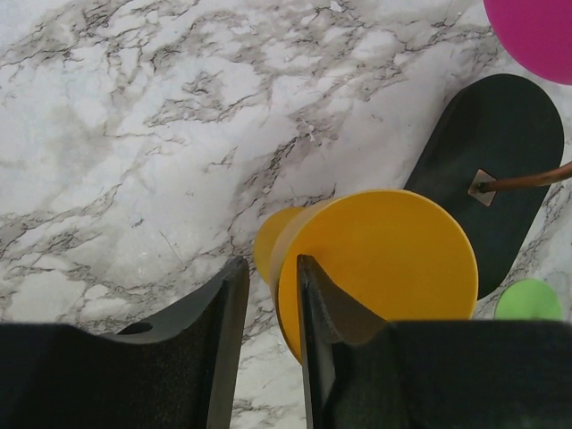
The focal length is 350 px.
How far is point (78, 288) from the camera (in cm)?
27.0
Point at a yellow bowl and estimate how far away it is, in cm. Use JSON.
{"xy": [388, 246], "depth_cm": 16.0}
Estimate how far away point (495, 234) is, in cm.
31.2
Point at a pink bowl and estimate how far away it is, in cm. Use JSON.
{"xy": [533, 29], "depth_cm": 12.8}
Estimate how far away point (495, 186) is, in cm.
29.3
